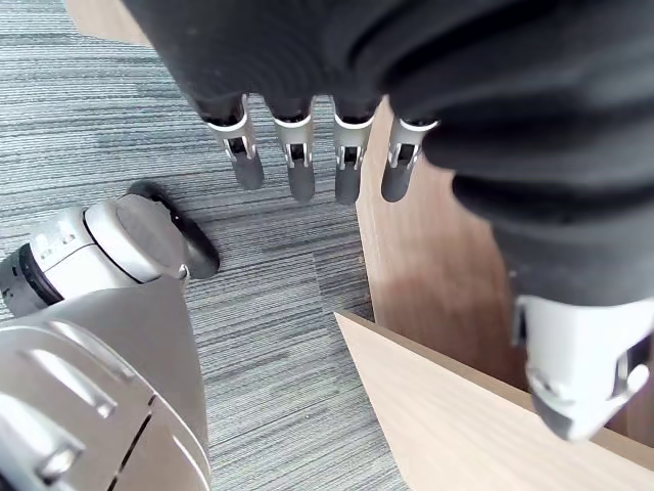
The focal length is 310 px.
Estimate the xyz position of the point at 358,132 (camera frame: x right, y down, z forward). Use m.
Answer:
(0.009, -0.054, 0.137)

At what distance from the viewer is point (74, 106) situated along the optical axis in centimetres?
47.5

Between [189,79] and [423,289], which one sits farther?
[423,289]

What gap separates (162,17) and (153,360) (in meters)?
0.18

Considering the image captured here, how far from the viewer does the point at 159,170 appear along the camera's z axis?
52.1 cm

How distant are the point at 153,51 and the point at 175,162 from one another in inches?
7.09

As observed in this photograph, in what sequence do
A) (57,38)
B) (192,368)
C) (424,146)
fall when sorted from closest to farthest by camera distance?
(424,146)
(192,368)
(57,38)

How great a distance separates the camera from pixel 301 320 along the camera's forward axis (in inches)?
24.71

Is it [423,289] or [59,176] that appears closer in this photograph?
[59,176]

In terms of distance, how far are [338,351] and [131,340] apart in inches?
20.83

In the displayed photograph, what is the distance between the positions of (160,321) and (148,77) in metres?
0.49

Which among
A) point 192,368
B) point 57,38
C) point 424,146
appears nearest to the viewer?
point 424,146

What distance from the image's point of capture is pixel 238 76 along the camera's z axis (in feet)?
0.22

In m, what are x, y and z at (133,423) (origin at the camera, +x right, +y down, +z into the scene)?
(-0.096, 0.080, 0.146)

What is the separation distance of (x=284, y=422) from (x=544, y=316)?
0.66 meters

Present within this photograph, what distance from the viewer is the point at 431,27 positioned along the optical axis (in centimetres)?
4.2

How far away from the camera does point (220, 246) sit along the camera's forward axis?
0.56 metres

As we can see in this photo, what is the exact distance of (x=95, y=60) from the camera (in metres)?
0.48

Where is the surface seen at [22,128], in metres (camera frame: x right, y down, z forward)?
(-0.465, -0.187, 0.453)

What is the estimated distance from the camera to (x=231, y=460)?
582mm

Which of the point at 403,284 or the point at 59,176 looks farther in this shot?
the point at 403,284

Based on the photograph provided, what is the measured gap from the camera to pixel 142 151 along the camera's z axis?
0.51m

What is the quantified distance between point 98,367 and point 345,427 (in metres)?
0.63
